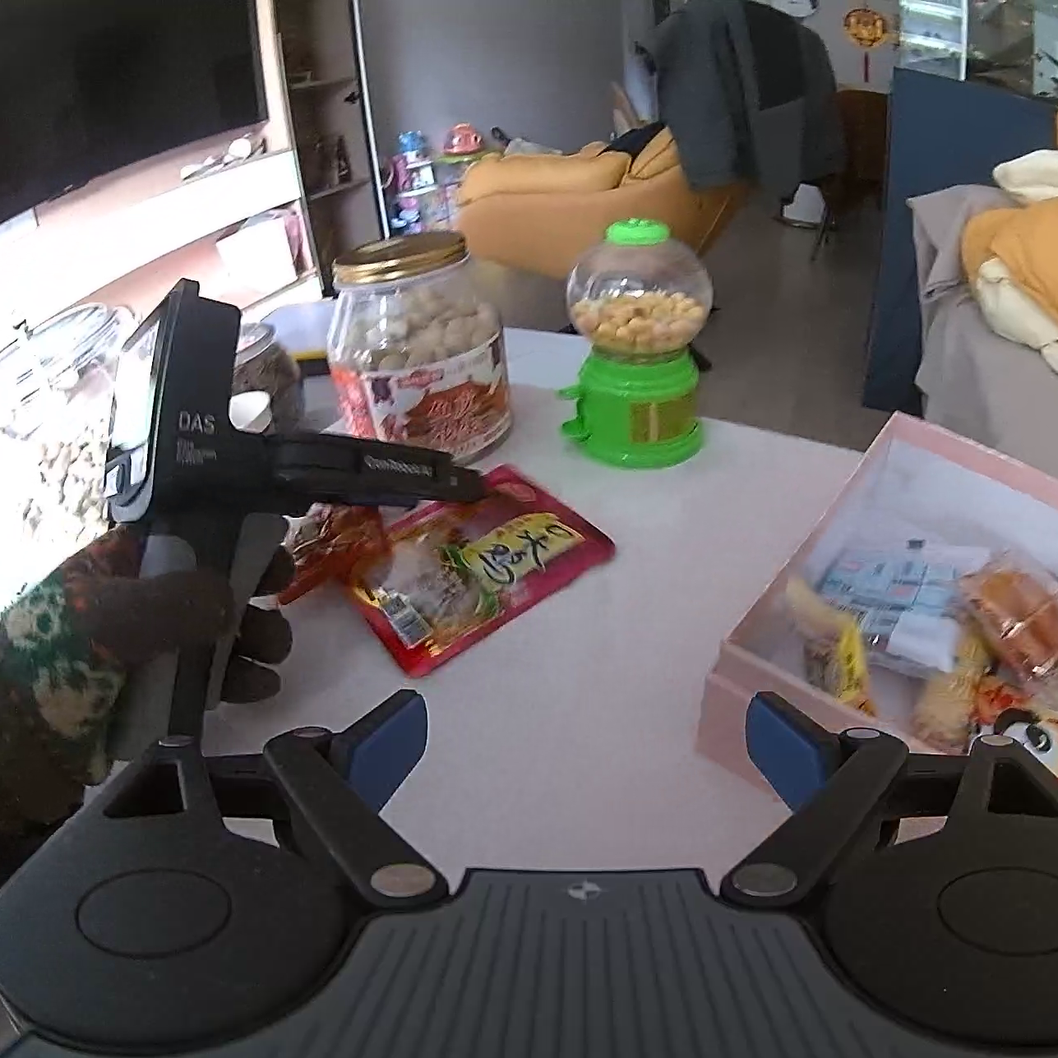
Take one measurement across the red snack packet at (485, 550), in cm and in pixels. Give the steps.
Actual size ≈ 11.9 cm
Edges: (370, 624), (561, 503)
Apparent size = √((561 − 370)² + (624 − 503)²) = 226 px
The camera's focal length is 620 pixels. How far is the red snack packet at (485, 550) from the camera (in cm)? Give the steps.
Distance from the camera = focal length × actual size ÷ apparent size = 620 × 11.9 ÷ 226 = 32.6 cm
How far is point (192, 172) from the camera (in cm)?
139.5
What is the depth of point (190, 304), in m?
0.190
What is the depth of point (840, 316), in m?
1.922
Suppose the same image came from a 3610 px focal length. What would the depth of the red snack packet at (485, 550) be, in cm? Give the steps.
Distance from the camera = focal length × actual size ÷ apparent size = 3610 × 11.9 ÷ 226 = 190.1 cm
